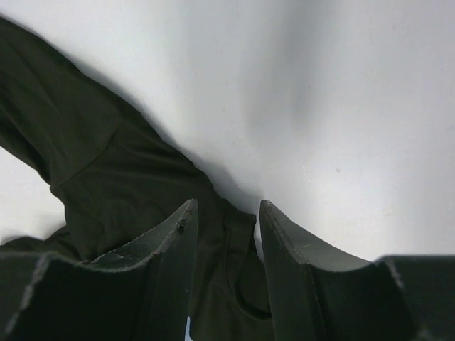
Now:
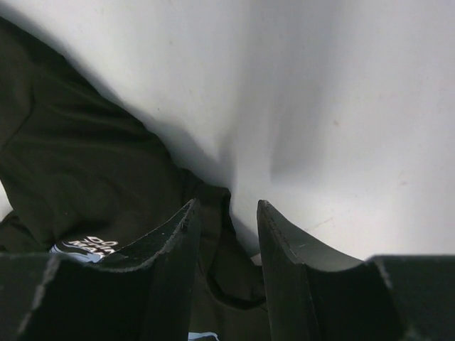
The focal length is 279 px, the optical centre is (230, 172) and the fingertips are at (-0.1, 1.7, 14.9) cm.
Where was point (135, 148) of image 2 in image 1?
[188, 181]
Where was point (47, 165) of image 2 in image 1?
[107, 191]
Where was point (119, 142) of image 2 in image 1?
[175, 177]
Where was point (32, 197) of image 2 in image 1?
[86, 216]
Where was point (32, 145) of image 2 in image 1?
[98, 175]
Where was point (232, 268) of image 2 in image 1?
[254, 281]
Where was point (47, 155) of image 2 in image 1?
[110, 183]
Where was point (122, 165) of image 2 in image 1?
[174, 194]
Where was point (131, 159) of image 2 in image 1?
[183, 190]
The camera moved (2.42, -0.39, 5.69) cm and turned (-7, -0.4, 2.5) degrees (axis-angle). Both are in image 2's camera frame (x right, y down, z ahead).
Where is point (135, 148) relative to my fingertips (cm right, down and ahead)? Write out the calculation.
Match in image 1: (188, 181)
Lens distortion: small
With the camera's turn undone = (188, 181) rotated by (7, 0.4, -2.5) degrees = (190, 149)
Parallax in x = 190 − 135 = 55 px
Pixels from centre = 190 − 230 = -40 px
Depth = (focal length × move right − pixels from centre × move ahead) / parallax = (279 × 2.42 − (-40) × 5.69) / 55 = (675.18 − (-227.6)) / 55 = 902.78 / 55 = 16.4 cm
Right of the camera = (x − centre x) × depth / focal length = (135 − 230) × 16.4 / 279 = -5.6 cm
Down from the camera = (y − centre y) × depth / focal length = (148 − 172) × 16.4 / 279 = -1.4 cm
From the fingertips = (right, down, depth) − fingertips = (-5.6, -1.4, 16.4) − (-0.1, 1.7, 14.9) = (-5.5, -3.1, 1.5) cm
Is that point where the fingertips would close? no
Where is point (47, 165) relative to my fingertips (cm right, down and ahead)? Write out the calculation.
Match in image 1: (107, 191)
Lens distortion: small
With the camera's turn undone = (107, 191) rotated by (7, 0.4, -2.5) degrees = (110, 162)
Parallax in x = 110 − 47 = 63 px
Pixels from centre = 110 − 230 = -120 px
Depth = (focal length × move right − pixels from centre × move ahead) / parallax = (279 × 2.42 − (-120) × 5.69) / 63 = (675.18 − (-682.8)) / 63 = 1357.98 / 63 = 21.6 cm
Right of the camera = (x − centre x) × depth / focal length = (47 − 230) × 21.6 / 279 = -14.2 cm
Down from the camera = (y − centre y) × depth / focal length = (165 − 172) × 21.6 / 279 = -0.5 cm
From the fingertips = (right, down, depth) − fingertips = (-14.2, -0.5, 21.6) − (-0.1, 1.7, 14.9) = (-14.1, -2.2, 6.7) cm
Is that point where the fingertips would close? no
